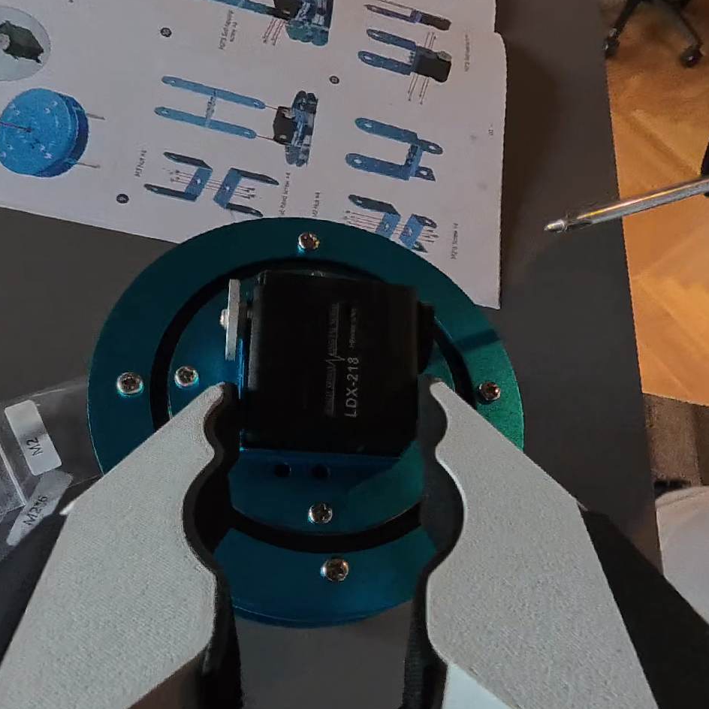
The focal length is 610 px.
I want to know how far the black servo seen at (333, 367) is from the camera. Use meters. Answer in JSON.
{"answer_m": 0.146}

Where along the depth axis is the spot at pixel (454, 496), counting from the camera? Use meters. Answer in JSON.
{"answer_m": 0.096}

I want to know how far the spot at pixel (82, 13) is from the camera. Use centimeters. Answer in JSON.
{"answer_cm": 31.9}

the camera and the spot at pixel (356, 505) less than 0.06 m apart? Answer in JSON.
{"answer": false}

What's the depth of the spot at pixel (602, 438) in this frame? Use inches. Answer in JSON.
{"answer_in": 10.8}

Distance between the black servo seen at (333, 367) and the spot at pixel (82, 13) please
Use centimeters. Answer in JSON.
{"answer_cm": 27.2}

